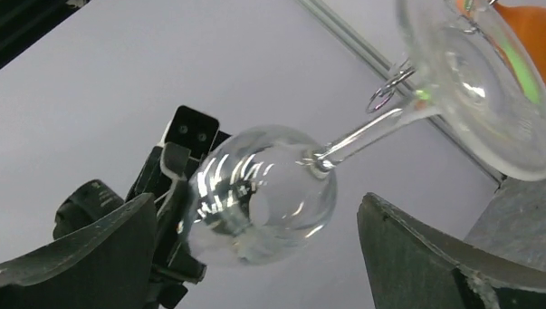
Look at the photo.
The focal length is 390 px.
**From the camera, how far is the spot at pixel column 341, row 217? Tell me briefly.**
About 83.4 cm from the camera.

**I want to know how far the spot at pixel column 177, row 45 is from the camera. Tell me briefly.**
Estimated at 86.1 cm.

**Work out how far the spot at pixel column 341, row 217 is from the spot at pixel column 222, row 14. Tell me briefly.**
Best guess: 52.6 cm.

